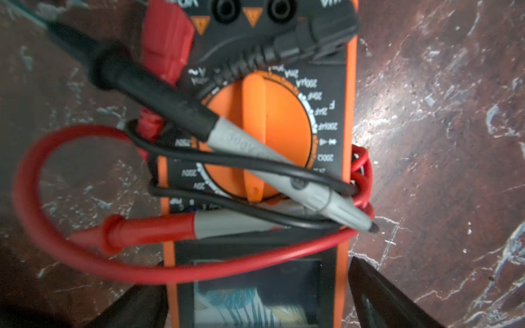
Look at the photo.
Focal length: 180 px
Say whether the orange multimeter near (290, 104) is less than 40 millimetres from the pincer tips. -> no
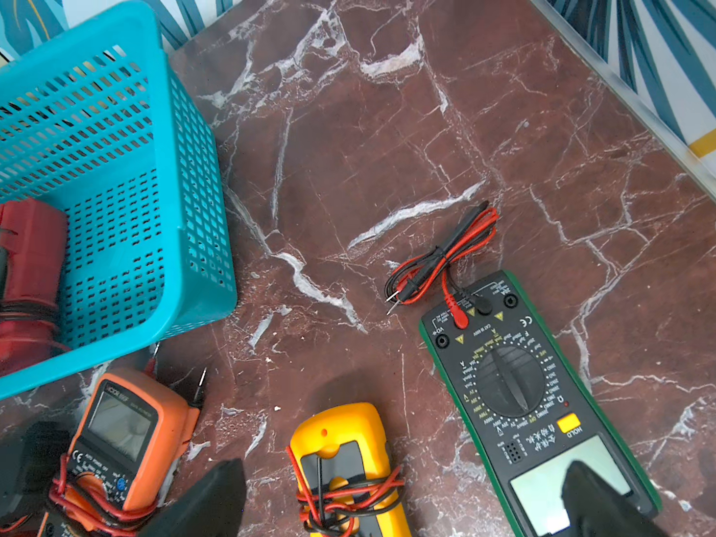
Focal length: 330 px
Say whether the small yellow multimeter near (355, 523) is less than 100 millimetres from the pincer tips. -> no
